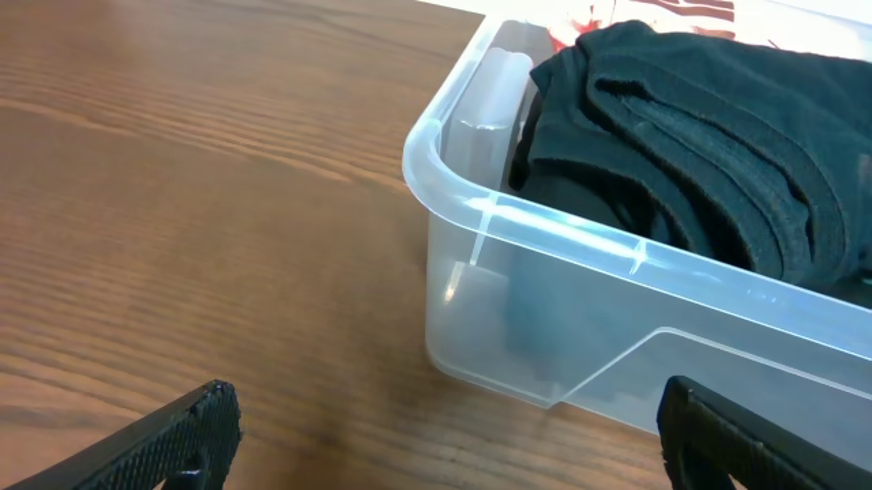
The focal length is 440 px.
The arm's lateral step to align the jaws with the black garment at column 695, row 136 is 97 millimeters right.
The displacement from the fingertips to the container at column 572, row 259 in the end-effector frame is 38 millimeters right, 16 millimeters up and 36 millimeters forward.
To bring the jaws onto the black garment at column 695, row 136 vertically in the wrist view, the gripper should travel 37 millimeters up.
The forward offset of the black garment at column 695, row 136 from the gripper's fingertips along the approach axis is 94 millimeters.
